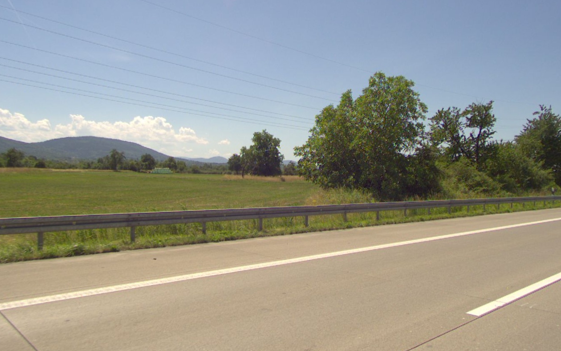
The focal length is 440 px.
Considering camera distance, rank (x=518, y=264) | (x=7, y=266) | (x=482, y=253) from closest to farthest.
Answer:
1. (x=7, y=266)
2. (x=518, y=264)
3. (x=482, y=253)

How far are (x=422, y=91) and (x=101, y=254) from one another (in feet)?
108

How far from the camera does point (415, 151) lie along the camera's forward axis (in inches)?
1451

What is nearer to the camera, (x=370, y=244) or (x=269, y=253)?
(x=269, y=253)

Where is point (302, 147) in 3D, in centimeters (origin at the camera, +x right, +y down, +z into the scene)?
(187, -232, 3888)

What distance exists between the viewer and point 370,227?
14.4 metres

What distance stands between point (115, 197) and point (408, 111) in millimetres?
26317

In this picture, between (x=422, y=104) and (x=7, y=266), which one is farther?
(x=422, y=104)

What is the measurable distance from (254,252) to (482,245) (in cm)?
553

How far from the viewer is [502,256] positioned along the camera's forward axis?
9.03 meters

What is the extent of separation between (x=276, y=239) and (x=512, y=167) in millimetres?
48383

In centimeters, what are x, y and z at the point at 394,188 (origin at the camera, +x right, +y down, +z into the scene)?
(780, 87, 3080)

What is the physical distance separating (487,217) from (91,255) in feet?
53.8

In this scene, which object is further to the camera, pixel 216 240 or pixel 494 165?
pixel 494 165

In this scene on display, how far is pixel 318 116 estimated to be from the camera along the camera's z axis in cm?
4035

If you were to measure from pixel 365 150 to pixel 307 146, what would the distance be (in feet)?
21.7

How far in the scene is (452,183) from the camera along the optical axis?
41.6 m

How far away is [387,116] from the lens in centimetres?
3753

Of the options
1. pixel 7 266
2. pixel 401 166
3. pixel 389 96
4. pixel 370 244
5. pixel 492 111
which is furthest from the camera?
pixel 492 111

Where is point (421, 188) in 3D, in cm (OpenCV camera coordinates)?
(1135, 100, 3624)

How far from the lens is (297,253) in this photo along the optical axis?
9.10 metres

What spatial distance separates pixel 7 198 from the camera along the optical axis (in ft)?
113

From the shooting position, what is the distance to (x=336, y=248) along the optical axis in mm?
9871
